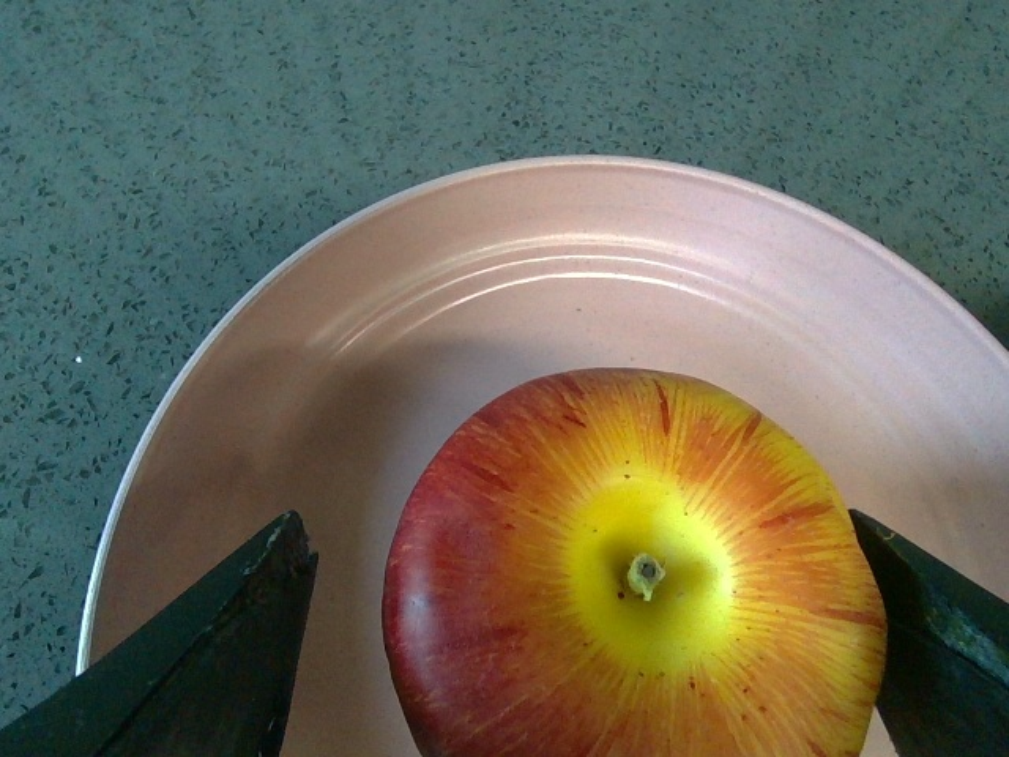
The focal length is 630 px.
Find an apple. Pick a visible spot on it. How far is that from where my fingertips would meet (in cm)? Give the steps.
Where the fingertips would meet: pixel (559, 520), depth ≈ 10.2 cm
Apple: pixel (628, 571), depth ≈ 7.6 cm
Forward = object depth - fingertip depth = 7.6 - 10.2 = -2.6 cm
Right of the fingertips ≈ 0.6 cm
Down from the fingertips ≈ 0.1 cm
Distance = sqrt(forward^2 + right^2 + down^2) = sqrt((-2.6)^2 + 0.6^2 + 0.1^2) = 2.7 cm
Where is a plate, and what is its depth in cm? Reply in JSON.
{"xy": [492, 276], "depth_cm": 15.7}
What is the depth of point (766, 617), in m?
0.072
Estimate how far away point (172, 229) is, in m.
0.172
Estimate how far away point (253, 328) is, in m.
0.130
